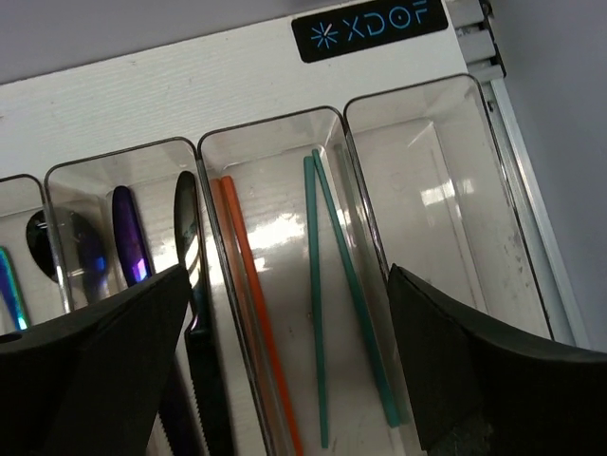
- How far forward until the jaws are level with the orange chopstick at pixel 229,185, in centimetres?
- Approx. 9.7 centimetres.
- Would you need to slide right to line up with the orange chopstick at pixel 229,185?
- Nope.
